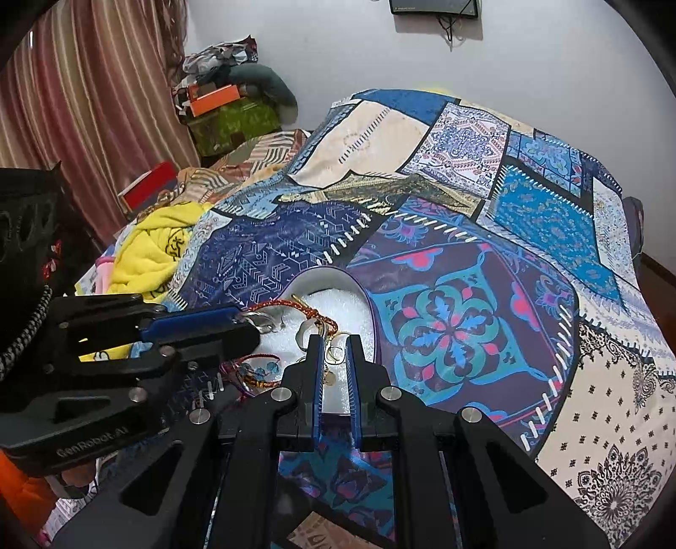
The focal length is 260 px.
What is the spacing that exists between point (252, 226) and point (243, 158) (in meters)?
0.806

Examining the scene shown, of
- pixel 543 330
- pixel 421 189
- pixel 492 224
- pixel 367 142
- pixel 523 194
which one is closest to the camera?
pixel 543 330

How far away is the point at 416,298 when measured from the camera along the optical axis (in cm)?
17.9

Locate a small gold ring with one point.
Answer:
[335,356]

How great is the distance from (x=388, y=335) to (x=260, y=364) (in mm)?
86

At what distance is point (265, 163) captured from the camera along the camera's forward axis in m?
0.844

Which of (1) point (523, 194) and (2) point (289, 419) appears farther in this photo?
(1) point (523, 194)

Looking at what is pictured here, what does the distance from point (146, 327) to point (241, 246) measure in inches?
5.75

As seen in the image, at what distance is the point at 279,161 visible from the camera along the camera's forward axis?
861 millimetres

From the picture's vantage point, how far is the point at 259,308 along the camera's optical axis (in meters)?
0.163

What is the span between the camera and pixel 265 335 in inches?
6.45

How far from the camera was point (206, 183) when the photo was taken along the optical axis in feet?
2.514

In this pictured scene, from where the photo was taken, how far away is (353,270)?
204 mm

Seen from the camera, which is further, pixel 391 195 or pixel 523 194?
pixel 523 194

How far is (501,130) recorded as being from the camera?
1.374 ft

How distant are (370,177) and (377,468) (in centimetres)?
41.1

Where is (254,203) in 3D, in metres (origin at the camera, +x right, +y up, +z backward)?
(-0.106, 0.107, -0.348)

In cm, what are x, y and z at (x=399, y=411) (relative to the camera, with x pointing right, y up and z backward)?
(2.1, -4.0, -7.1)
